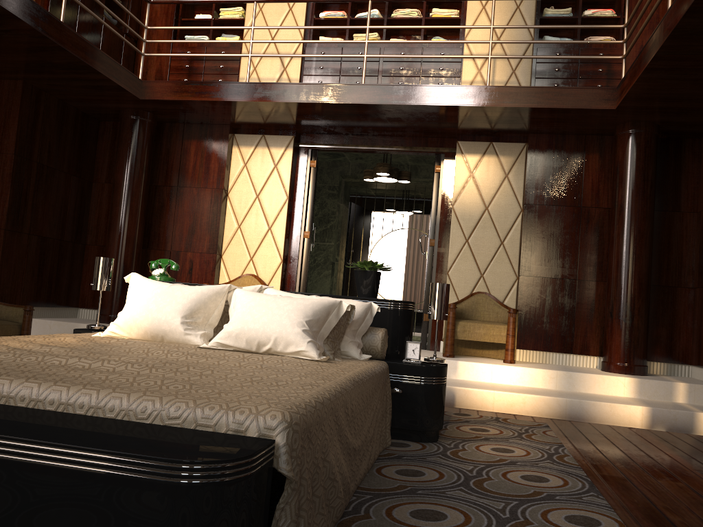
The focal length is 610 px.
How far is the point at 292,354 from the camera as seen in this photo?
2.45 metres

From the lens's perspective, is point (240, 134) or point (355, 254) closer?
point (240, 134)

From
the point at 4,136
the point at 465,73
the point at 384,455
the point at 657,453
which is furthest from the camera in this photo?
the point at 465,73

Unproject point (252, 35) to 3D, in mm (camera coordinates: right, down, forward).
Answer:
(-824, -1897, 5059)

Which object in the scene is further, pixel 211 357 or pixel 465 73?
pixel 465 73

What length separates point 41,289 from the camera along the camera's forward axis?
5288mm

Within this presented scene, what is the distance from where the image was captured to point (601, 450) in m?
3.04

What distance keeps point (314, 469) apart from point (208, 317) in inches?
53.1

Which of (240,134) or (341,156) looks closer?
(240,134)

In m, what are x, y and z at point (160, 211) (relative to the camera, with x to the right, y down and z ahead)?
(-1.80, -0.50, 5.75)

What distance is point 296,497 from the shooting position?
1.26 metres

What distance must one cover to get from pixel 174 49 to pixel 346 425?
5.26 metres

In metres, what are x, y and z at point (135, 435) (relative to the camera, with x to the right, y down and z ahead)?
(-0.41, 0.33, 1.17)

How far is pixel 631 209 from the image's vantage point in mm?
4624

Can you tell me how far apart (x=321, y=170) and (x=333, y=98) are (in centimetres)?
243

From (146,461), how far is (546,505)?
58.2 inches

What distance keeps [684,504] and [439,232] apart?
11.5ft

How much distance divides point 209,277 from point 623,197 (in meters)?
3.58

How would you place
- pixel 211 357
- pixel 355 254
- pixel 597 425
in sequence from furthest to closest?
pixel 355 254
pixel 597 425
pixel 211 357

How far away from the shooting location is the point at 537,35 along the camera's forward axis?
5.45 m

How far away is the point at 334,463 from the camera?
160cm

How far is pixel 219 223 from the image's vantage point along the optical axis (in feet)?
18.4

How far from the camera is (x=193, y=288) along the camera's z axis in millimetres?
2646
